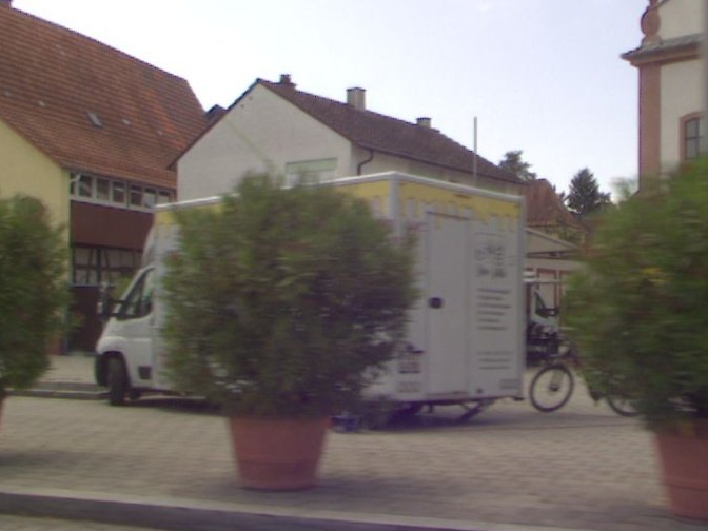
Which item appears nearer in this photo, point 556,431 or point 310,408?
point 310,408

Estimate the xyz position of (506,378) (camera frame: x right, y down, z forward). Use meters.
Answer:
(1.91, 1.36, 12.83)

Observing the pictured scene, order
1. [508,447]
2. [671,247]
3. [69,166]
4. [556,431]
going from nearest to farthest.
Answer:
[671,247] → [508,447] → [556,431] → [69,166]

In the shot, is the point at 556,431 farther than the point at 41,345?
Yes

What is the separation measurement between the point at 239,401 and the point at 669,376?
2.83m

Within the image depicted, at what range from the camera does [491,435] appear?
1127 centimetres

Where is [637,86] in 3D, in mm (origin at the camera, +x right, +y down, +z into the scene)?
(11458, -6895, 41365)

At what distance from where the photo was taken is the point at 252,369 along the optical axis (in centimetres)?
709

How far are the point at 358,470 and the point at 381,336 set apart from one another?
1.40 meters

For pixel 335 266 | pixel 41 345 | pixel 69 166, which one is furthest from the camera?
pixel 69 166

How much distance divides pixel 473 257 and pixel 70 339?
517 centimetres

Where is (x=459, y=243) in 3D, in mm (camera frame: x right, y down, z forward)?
(1276, -239, 12293)

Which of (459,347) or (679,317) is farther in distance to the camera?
(459,347)

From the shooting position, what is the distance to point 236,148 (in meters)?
32.5

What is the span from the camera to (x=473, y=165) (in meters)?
35.5

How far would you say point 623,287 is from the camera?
5.65m

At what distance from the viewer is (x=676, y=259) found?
554 centimetres

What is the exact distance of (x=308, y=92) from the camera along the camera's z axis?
33619 mm

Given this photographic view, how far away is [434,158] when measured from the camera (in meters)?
33.0

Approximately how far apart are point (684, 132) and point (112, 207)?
21795 millimetres

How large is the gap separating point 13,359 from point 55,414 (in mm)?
5057

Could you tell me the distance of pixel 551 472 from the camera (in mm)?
8146

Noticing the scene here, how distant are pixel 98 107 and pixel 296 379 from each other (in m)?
36.7
